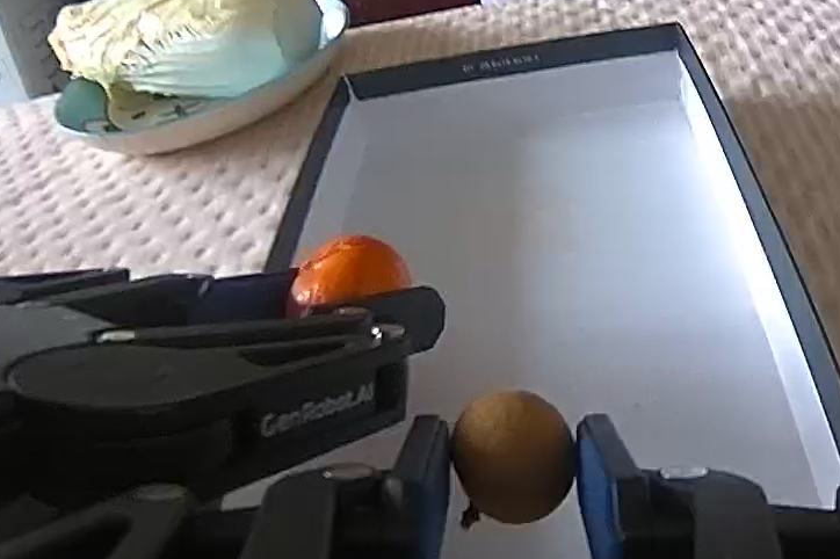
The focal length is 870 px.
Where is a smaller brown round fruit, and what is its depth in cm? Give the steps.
Location: (515, 451)
Endpoints: (513, 391), (513, 523)
Apparent size = 523 − 391 = 132 px
Physical size ≈ 2.2 cm
Distance from the camera = focal length × physical size / apparent size = 870 × 2.2 / 132 = 14.5 cm
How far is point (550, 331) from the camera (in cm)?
30.6
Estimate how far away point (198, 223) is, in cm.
41.4
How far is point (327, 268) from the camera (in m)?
0.248
